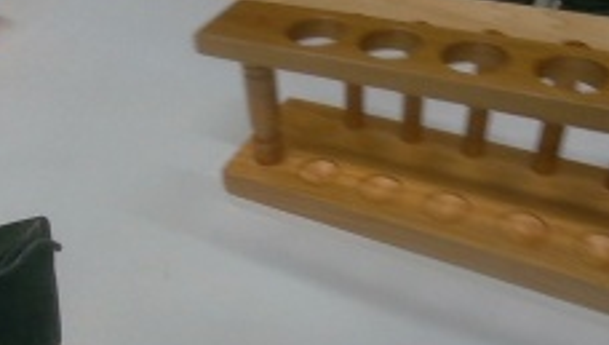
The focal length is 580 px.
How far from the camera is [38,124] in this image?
34.6 centimetres

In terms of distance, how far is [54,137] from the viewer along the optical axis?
1.093ft

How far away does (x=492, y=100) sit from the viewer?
0.188 metres

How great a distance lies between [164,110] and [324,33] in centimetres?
14.6

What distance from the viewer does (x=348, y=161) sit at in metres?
0.272

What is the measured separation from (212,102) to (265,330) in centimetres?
16.7

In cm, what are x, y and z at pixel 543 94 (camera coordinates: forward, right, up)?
(18.1, 7.2, 2.3)

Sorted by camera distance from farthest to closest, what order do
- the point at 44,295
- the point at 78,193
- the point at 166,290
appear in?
the point at 78,193, the point at 166,290, the point at 44,295

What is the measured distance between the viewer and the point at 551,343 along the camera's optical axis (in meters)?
0.209

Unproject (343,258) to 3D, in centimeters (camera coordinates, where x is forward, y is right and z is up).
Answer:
(24.8, 1.6, -3.7)

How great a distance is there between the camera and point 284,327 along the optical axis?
0.222m

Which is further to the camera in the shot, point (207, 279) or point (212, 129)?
point (212, 129)

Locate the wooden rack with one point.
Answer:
(527, 140)

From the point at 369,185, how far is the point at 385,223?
0.022 metres

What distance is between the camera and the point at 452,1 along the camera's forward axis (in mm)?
467

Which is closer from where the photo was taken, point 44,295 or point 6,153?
point 44,295

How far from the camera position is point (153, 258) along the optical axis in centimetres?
25.5
